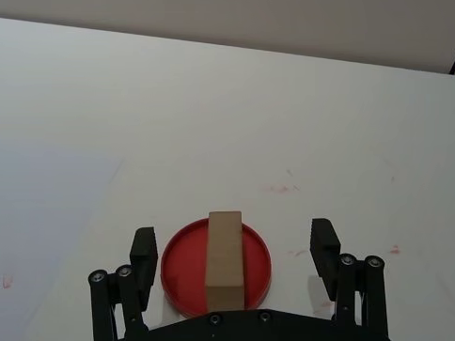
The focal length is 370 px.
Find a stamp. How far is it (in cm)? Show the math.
Position in the image: (225, 256)
Edge pixels: (207, 261), (243, 261)
Size in the image = 243 − 207 = 36 px
Real size ≈ 1.7 cm
Depth = focal length × real size ÷ size in the image = 370 × 1.7 ÷ 36 = 17.5 cm
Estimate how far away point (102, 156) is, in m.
0.290
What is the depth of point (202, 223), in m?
0.232
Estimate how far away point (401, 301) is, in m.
0.203
